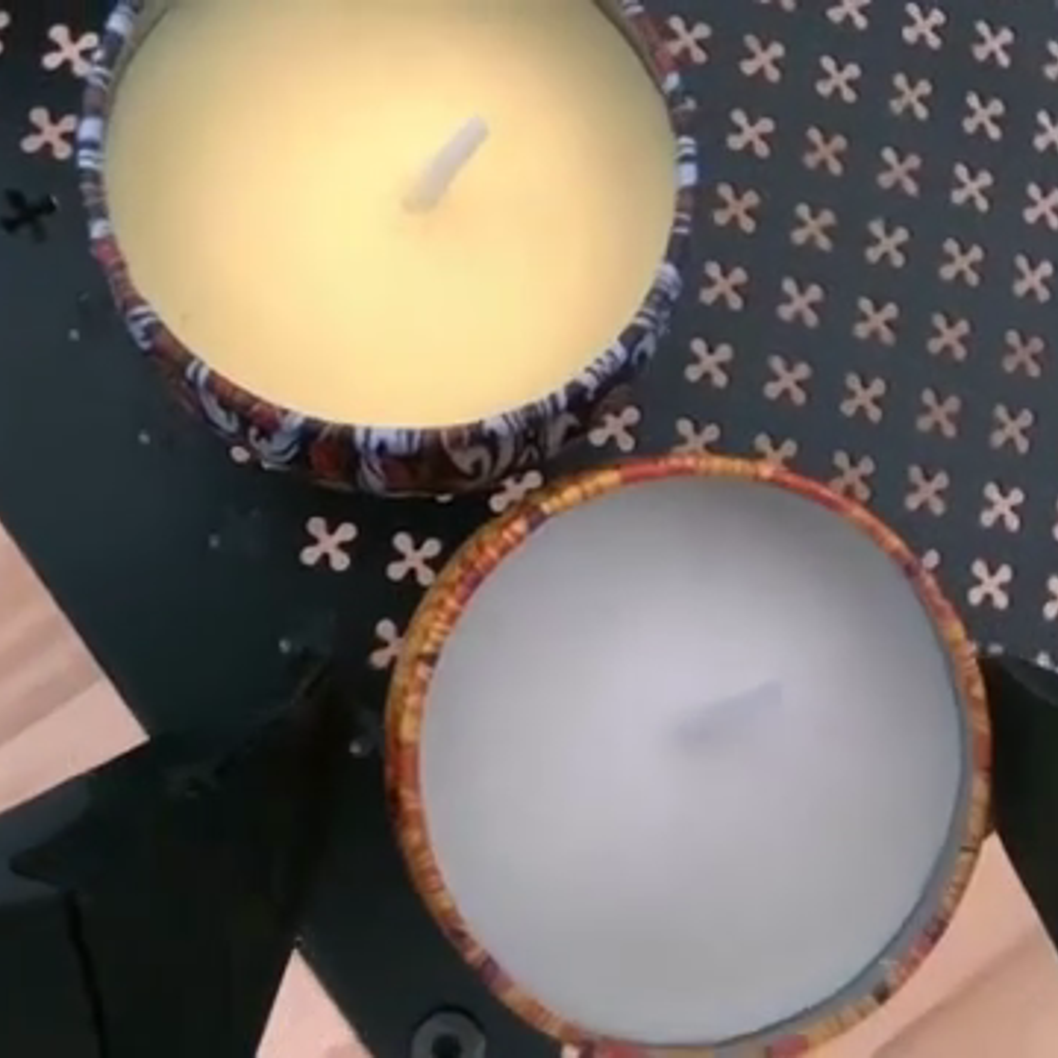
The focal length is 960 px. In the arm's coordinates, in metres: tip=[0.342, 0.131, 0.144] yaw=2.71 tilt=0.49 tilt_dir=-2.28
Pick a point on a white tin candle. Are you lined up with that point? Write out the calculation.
White tin candle: at (692, 747)
Spot straight below the gripper: (668, 703)
Gap right in the image ≈ -0.001 m
Gap up in the image ≈ -0.004 m
Image right, in the arm's axes = (cos(yaw), sin(yaw)) = (cos(2.71), sin(2.71)) = (-0.908, 0.418)
Image up, in the arm's axes = (-sin(yaw), cos(yaw)) = (-0.418, -0.908)
Move = gap right × image right + gap up × image up = -0.001 × (-0.908, 0.418) + (-0.004) × (-0.418, -0.908) = (0.003, 0.003) m
Goal = tip + move = (0.342, 0.131) + (0.003, 0.003) = (0.345, 0.134) m
Length of the move = √(0.003² + 0.003²) = 0.004 m
Lined up (within 0.02 m)? 0.004 < 0.02, so yes
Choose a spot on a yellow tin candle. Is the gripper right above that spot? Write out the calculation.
Yellow tin candle: at (392, 189)
Spot straight below the gripper: (668, 703)
Gap right in the image ≈ -0.032 m
Gap up in the image ≈ 0.052 m
Image right, in the arm's axes = (cos(yaw), sin(yaw)) = (cos(2.71), sin(2.71)) = (-0.908, 0.418)
Image up, in the arm's axes = (-sin(yaw), cos(yaw)) = (-0.418, -0.908)
Move = gap right × image right + gap up × image up = -0.032 × (-0.908, 0.418) + 0.052 × (-0.418, -0.908) = (0.007, -0.061) m
Goal = tip + move = (0.342, 0.131) + (0.007, -0.061) = (0.349, 0.070) m
Length of the move = √(0.007² + (-0.061)²) = 0.061 m
Lined up (within 0.02 m)? 0.061 ≥ 0.02, so no
